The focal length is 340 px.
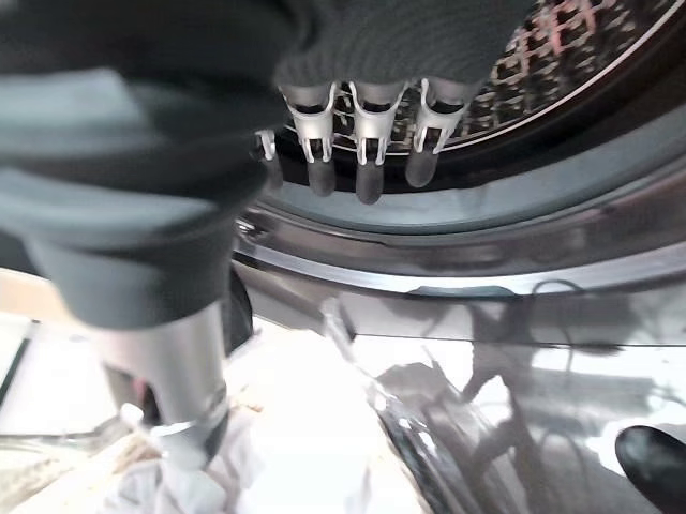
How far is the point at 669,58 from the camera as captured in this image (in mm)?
175

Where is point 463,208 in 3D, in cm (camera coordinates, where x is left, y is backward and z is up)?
(-10.4, -25.9, 5.0)

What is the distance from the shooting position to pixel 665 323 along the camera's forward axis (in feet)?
1.082

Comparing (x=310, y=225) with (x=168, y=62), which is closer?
(x=168, y=62)

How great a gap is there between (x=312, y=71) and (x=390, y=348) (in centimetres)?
53.5

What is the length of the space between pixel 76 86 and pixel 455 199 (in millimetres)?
258

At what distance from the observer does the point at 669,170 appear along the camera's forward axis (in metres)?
0.179

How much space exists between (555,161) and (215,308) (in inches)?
9.80

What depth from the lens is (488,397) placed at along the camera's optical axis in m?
0.484

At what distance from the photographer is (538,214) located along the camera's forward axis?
23.2 cm

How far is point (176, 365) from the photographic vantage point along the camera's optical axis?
6.9 cm

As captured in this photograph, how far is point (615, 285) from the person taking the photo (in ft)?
0.887

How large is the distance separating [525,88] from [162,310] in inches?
18.00

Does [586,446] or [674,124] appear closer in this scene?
[674,124]

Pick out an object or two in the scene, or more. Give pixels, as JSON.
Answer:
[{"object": "perforated drum", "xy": [579, 64]}]

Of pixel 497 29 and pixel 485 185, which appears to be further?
pixel 485 185

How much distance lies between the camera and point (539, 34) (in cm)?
37.8

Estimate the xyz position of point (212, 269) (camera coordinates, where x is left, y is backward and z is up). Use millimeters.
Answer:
(22, -64, 1)
